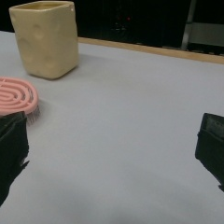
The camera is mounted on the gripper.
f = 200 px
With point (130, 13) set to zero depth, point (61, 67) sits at -59.1 in.
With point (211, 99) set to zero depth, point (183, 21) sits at 50.7 in.
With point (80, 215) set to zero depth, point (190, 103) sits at 5.0 in.
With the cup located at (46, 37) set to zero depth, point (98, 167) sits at -3.7 in.
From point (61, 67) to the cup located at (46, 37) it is 2.2 in.
